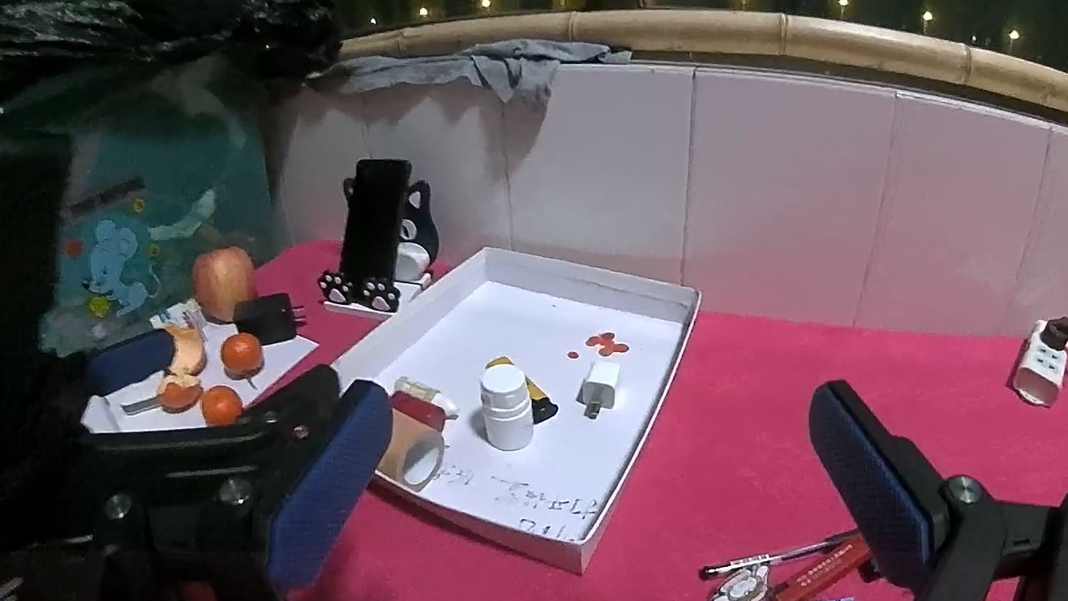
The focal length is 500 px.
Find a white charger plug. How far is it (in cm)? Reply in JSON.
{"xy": [601, 386], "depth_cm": 38.2}
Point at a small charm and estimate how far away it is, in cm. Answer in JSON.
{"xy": [739, 588], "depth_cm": 22.7}
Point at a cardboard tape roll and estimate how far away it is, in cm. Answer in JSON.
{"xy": [415, 450], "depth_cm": 31.1}
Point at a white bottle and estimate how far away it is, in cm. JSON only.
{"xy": [507, 406], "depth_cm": 32.9}
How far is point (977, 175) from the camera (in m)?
0.393
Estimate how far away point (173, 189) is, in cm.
42.4
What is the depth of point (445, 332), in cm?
48.0
